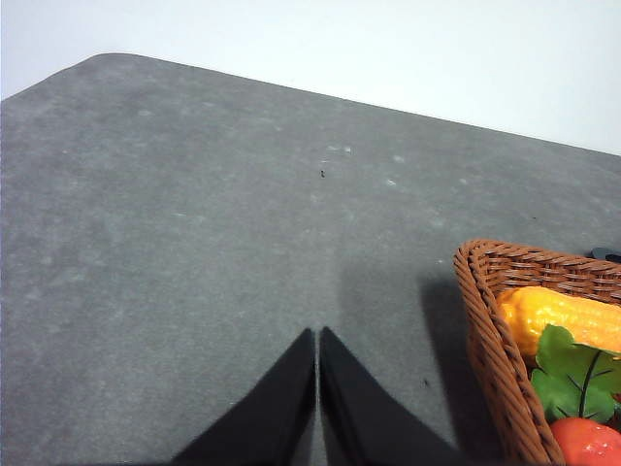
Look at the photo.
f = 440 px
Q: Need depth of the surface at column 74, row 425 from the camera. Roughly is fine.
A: 0.21 m or so.
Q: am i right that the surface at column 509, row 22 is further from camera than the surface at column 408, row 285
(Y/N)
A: Y
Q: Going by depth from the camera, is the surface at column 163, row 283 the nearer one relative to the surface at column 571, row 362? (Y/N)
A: N
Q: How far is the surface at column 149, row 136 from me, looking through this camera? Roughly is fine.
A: Estimated at 0.47 m.
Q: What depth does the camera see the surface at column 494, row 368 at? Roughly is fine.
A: 0.21 m, roughly.
